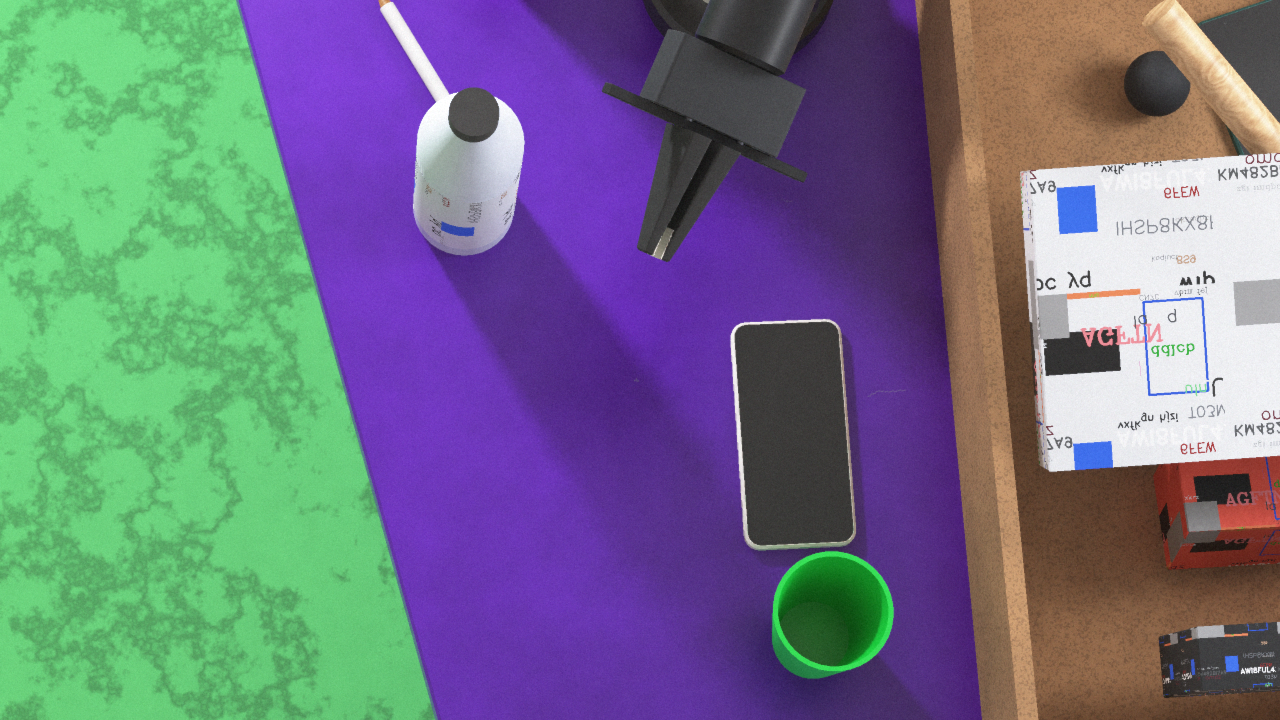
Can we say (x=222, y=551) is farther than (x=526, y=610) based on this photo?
Yes

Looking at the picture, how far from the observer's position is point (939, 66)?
7.677ft

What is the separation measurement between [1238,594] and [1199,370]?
19.5 centimetres

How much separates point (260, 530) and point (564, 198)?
874 mm

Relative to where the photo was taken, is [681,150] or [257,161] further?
[257,161]

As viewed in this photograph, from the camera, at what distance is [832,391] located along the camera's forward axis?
2343mm

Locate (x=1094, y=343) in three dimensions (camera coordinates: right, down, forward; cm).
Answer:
(27.3, -1.0, 221.0)

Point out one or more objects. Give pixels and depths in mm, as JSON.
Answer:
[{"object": "cup", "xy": [830, 615], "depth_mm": 2313}, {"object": "pen", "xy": [413, 50], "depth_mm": 2372}]

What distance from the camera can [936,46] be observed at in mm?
2347

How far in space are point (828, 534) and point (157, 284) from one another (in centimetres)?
104.7

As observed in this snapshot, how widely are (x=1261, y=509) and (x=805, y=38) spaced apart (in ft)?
1.382

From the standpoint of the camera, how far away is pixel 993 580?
2246 millimetres

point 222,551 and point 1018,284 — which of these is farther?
point 222,551

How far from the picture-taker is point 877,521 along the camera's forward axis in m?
2.334

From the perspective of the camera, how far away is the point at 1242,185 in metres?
2.207

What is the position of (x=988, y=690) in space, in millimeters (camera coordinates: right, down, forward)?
(216, 205, 2282)

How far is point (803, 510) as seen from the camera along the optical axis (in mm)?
2323

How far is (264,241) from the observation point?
3.218 meters
